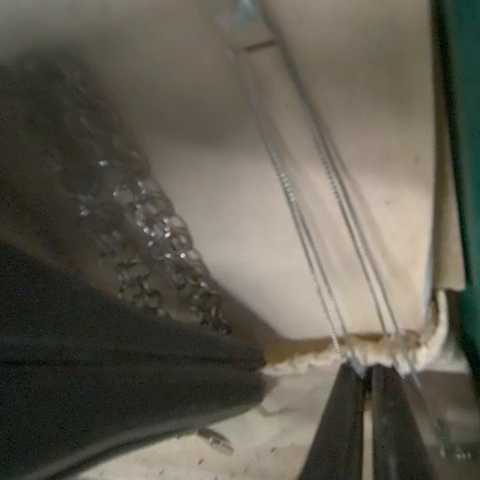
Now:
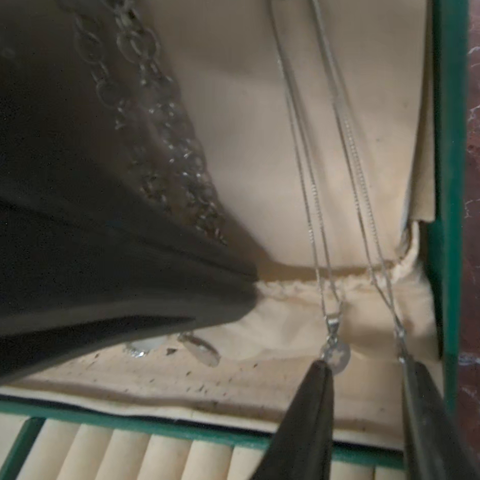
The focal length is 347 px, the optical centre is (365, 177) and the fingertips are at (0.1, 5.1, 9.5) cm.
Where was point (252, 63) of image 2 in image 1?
[228, 133]
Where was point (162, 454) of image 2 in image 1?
out of view
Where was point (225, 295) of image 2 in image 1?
[227, 396]
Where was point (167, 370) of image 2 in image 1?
[178, 457]
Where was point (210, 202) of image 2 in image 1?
[201, 281]
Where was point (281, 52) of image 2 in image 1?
[256, 112]
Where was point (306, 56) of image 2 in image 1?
[287, 114]
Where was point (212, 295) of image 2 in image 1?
[211, 402]
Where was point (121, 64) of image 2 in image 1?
[75, 145]
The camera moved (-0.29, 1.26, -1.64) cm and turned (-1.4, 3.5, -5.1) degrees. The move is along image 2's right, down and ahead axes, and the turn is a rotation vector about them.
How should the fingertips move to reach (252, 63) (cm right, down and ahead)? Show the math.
Match in image 1: (228, 133)
Lens distortion: small, but non-square pixels can throw off triangulation
Estimated depth ≈ 8.1 cm
Right of the camera ≈ -2.6 cm
Down from the camera ≈ -2.5 cm
From the fingertips = (right, down, depth) - fingertips = (-2.6, -2.5, 8.1) - (0.1, 5.1, 9.5) = (-2.7, -7.6, -1.4) cm
Between the fingers? no
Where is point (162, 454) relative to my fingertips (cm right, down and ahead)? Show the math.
Match in image 1: out of view, so can't triangulate
Estimated depth ≈ 11.8 cm
Right of the camera ≈ -6.9 cm
Down from the camera ≈ 8.8 cm
From the fingertips = (right, down, depth) - fingertips = (-6.9, 8.8, 11.8) - (0.1, 5.1, 9.5) = (-7.0, 3.7, 2.3) cm
Between the fingers? no
